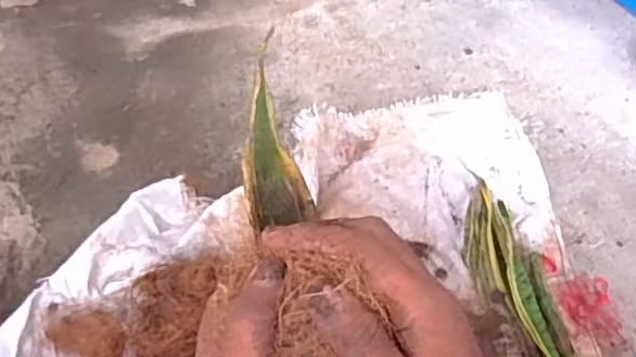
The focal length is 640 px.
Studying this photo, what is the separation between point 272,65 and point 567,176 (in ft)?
1.844

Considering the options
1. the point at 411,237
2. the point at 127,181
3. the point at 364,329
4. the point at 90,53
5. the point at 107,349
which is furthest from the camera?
the point at 90,53

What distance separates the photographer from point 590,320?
83.6cm

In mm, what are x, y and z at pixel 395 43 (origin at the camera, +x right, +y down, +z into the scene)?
(152, -263, 1217)

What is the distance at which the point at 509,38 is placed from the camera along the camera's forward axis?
3.999 feet

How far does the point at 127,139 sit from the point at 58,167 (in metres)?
0.109

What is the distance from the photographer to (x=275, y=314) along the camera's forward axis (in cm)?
29.7

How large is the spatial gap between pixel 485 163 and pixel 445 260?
0.673 feet

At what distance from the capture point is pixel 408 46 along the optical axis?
1213mm

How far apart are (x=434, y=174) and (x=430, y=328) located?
0.722m

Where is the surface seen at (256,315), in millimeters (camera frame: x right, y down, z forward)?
(-26, 59, 293)

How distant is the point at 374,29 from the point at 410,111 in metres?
0.240

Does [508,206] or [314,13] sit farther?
[314,13]

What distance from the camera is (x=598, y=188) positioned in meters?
0.980

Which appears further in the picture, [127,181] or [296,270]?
[127,181]

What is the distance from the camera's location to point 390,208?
96.9 cm

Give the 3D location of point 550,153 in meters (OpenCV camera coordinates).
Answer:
(0.389, -0.041, 1.029)

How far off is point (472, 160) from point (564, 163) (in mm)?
153

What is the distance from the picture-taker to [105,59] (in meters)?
1.200

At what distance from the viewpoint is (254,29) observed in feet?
4.089

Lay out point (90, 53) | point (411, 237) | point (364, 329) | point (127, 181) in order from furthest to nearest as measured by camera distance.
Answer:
point (90, 53) > point (127, 181) > point (411, 237) > point (364, 329)

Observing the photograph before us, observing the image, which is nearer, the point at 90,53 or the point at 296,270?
the point at 296,270

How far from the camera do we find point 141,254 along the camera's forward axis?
0.950 m
